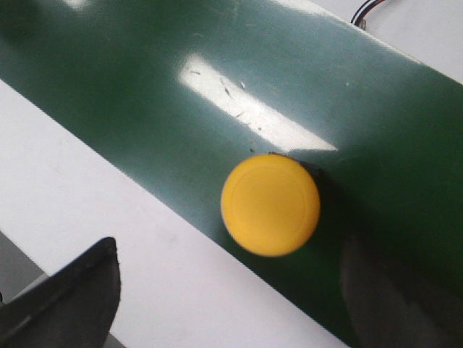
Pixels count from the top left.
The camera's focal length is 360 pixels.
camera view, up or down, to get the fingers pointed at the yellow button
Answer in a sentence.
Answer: Nudge it up.
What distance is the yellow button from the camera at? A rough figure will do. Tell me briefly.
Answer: Close to 13 cm.
